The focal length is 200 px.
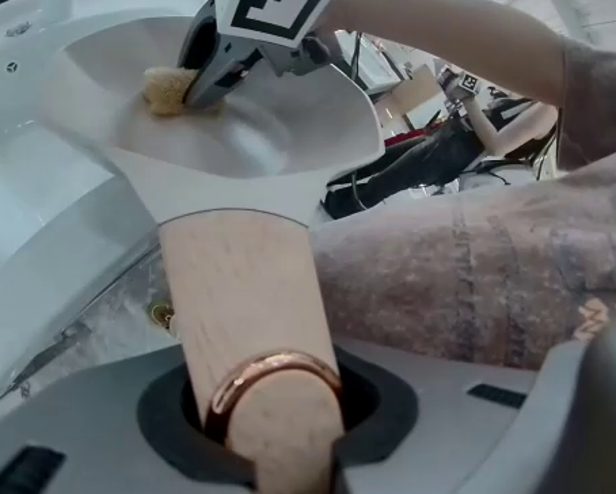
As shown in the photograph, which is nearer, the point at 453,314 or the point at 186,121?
the point at 453,314

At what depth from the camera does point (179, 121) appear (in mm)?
180

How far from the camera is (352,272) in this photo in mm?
139

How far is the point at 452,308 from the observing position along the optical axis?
0.083 meters

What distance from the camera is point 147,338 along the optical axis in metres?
0.660

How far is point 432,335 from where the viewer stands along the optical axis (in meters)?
0.082

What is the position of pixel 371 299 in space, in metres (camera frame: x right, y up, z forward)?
(0.036, -0.030, 0.115)

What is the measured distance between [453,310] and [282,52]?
211 millimetres

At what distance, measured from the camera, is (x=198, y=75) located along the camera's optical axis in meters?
0.145

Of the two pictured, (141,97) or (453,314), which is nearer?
(453,314)

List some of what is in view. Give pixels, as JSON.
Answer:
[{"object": "pale wooden handle", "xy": [238, 293]}]

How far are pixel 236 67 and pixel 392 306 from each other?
22.7 cm

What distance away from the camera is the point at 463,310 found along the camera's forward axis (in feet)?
0.260

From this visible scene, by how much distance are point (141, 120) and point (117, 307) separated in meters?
0.835

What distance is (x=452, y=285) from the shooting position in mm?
89

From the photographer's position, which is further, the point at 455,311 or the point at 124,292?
the point at 124,292

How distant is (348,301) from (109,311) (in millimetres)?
951

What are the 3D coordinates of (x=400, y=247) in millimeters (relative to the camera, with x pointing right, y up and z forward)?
(59, -1, 127)
